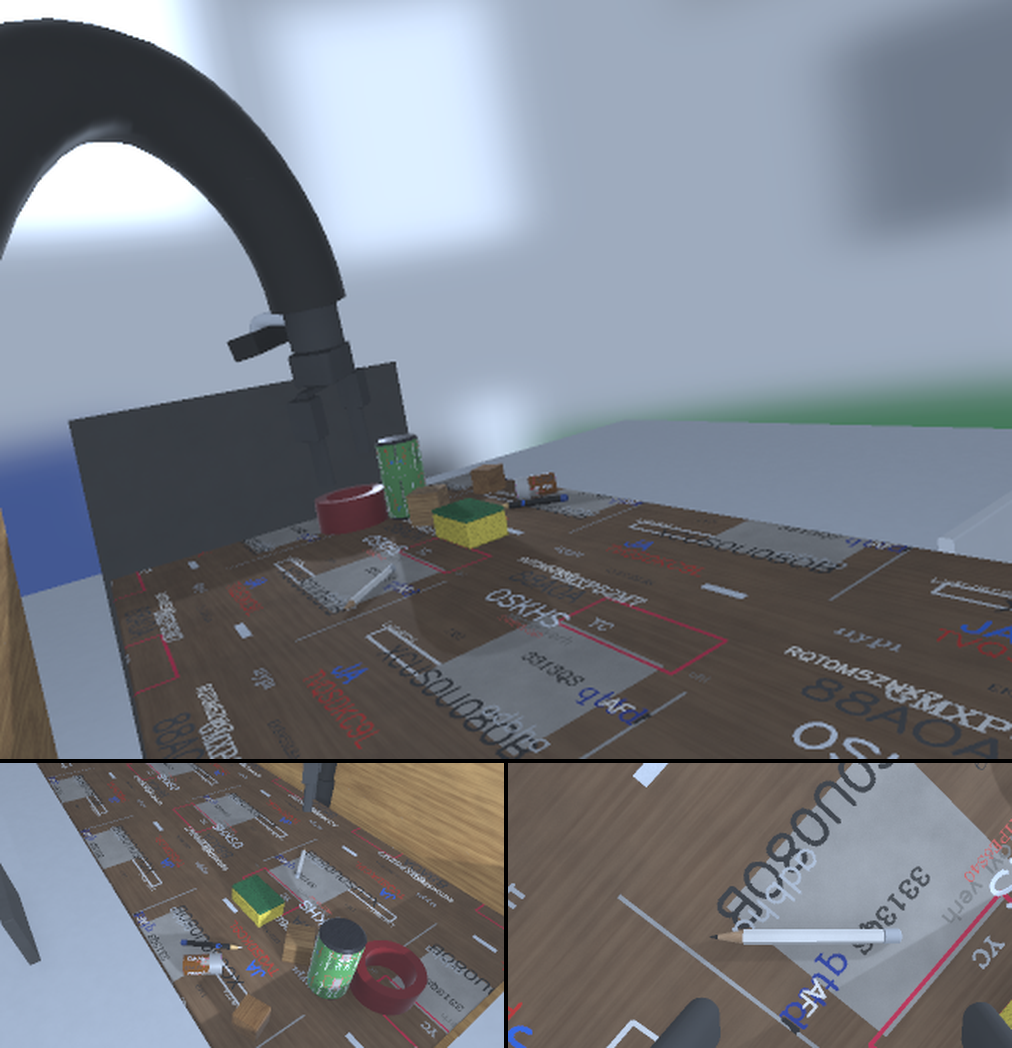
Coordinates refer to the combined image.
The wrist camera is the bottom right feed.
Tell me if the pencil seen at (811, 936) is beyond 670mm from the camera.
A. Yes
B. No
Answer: B
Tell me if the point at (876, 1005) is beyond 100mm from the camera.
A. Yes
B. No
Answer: A
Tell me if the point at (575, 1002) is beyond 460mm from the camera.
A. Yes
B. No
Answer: B
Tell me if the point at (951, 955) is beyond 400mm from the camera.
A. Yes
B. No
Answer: B
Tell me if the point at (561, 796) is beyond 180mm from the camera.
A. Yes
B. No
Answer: A
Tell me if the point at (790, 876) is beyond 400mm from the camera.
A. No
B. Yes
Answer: A
